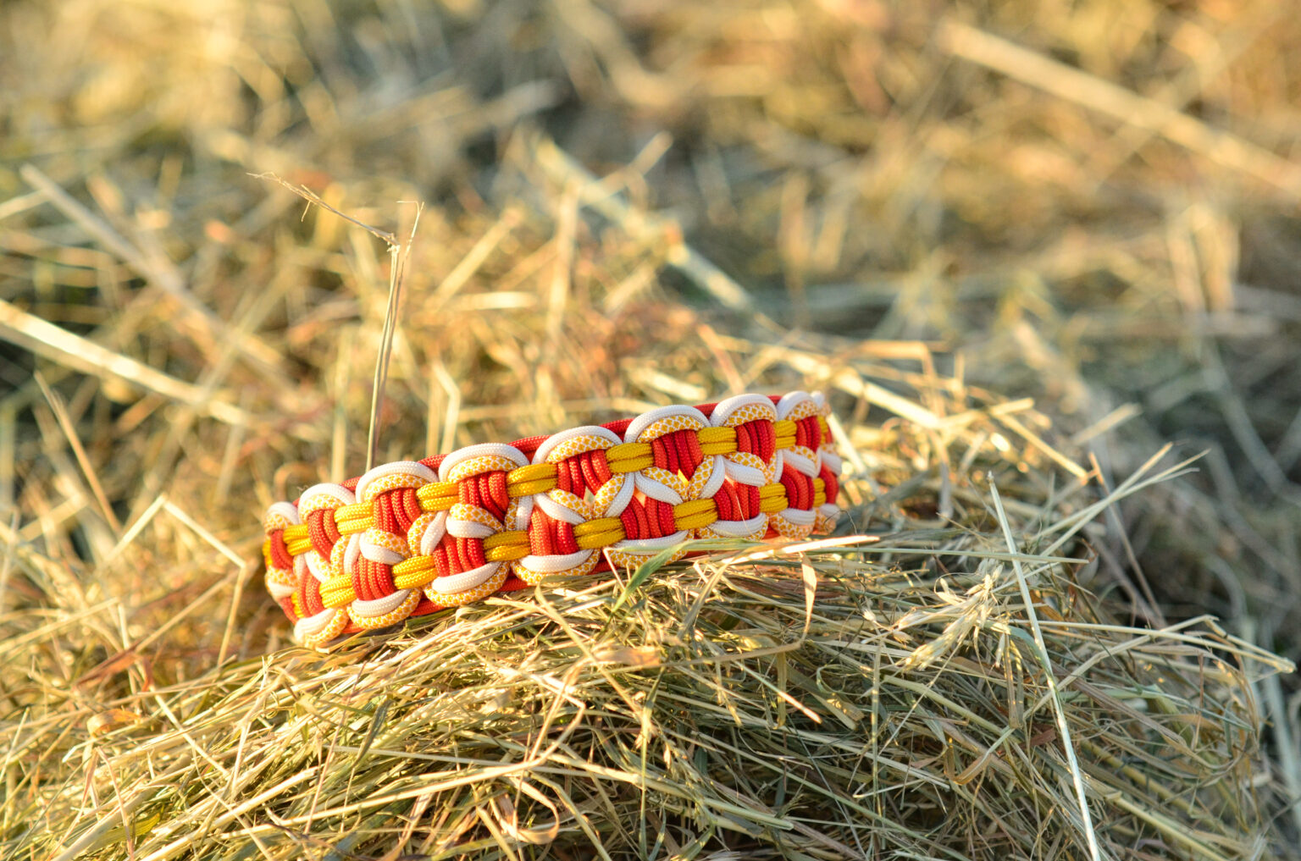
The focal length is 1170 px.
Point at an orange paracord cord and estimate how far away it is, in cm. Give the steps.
Position in the image: (548, 509)
Edge pixels: (267, 571), (833, 446)
Span in pixels = √((833 − 267)² + (571 − 446)²) = 580 px
True span ≈ 13.0 cm
Depth = focal length × true span ÷ span in pixels = 1170 × 13.0 ÷ 580 = 26.2 cm
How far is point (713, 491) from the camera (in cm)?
26.8
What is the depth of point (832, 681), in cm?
26.2
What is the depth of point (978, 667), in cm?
25.9
